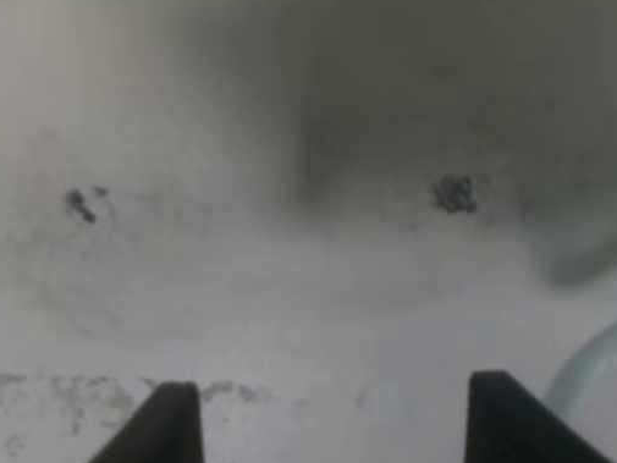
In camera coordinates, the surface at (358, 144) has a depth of 17 cm.
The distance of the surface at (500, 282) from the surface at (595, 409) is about 4 cm.
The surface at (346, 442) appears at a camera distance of 18 cm.
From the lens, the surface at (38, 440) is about 19 cm away.
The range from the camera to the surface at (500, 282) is 17 cm.
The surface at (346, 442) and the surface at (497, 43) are 10 cm apart.
